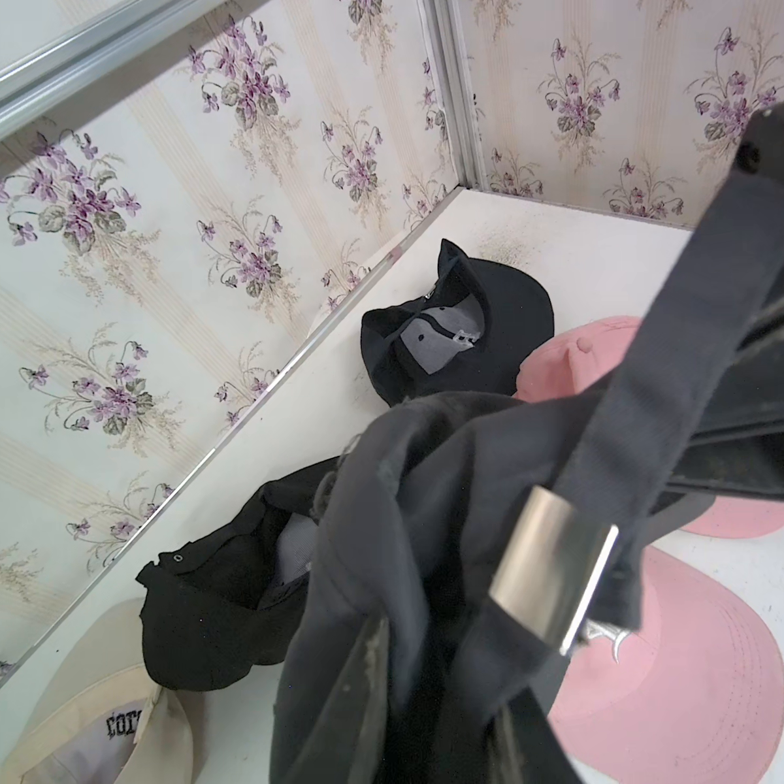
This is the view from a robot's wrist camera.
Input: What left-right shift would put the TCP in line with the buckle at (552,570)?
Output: Right by 2.0 cm.
